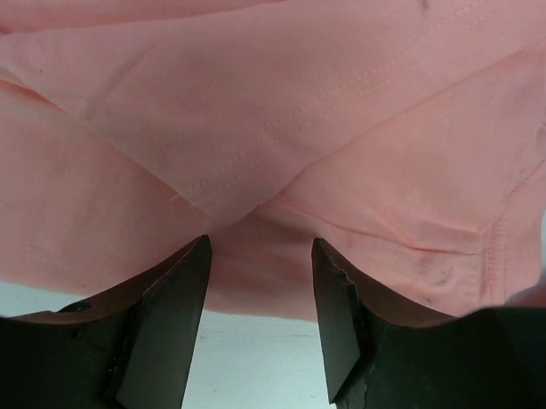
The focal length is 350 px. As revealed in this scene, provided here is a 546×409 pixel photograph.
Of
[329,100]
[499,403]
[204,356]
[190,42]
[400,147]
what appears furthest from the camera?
[204,356]

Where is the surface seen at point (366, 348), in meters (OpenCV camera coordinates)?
(0.017, 0.027, 0.064)

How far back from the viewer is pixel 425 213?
0.161 m

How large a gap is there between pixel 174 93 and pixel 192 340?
82mm

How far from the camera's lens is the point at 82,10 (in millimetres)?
111

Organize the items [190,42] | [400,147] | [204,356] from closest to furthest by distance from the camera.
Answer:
[190,42] < [400,147] < [204,356]

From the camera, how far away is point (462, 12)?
121 mm

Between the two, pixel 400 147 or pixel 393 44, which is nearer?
pixel 393 44

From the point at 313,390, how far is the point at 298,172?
16.7 centimetres

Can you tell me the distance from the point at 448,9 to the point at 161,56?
98mm

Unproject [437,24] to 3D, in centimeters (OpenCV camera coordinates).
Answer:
(5.7, -6.3, 12.0)

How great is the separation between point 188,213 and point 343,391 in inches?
3.42

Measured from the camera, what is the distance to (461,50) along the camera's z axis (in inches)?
4.99

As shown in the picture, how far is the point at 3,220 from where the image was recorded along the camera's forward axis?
129 millimetres

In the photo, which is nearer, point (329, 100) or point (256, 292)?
point (329, 100)

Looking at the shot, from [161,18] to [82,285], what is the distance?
4.05 inches

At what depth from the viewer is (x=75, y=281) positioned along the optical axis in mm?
134

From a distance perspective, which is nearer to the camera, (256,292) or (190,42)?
(190,42)

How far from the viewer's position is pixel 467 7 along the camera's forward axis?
0.120m

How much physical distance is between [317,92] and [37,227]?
113mm

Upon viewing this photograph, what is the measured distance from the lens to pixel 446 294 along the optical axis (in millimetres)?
176

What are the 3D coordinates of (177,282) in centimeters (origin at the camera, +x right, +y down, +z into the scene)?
(-2.8, 2.2, 10.0)

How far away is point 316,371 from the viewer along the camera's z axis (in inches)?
8.77
